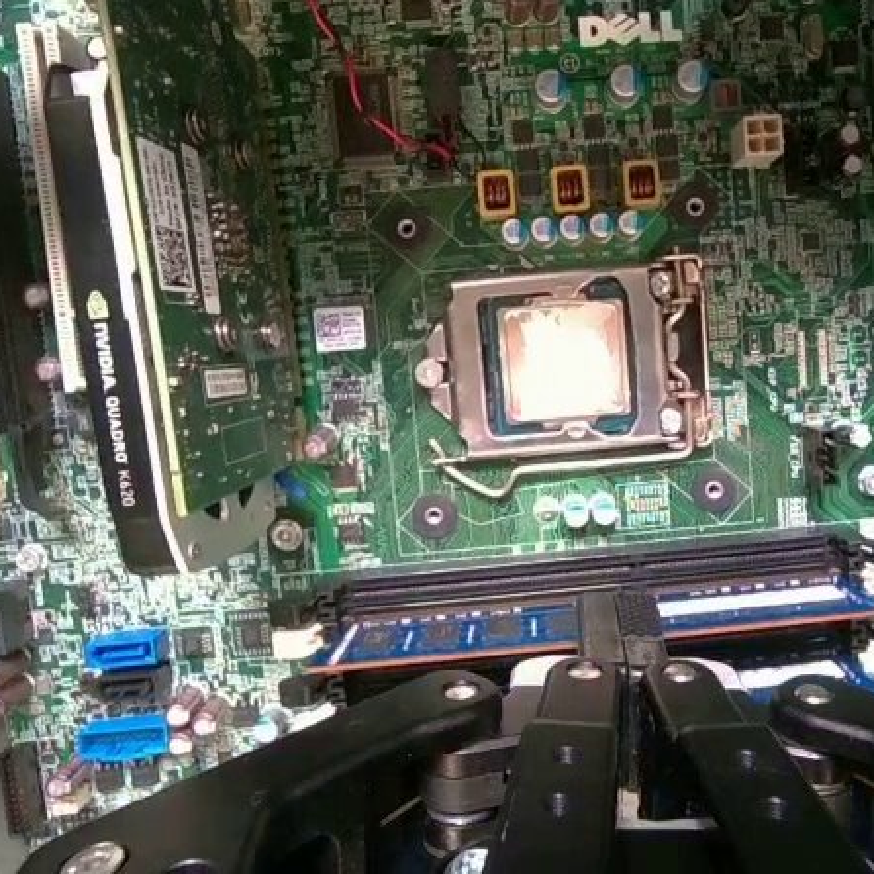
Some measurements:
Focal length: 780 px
Prompt: Suppose the image is cut down the middle and the two halves trade places. Would the processor socket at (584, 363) then sit in the right-hand half?
Response: No

Prompt: If the processor socket were pushed directly away from the centre of the photo, which way would it move in the image, left or right?
Response: Right

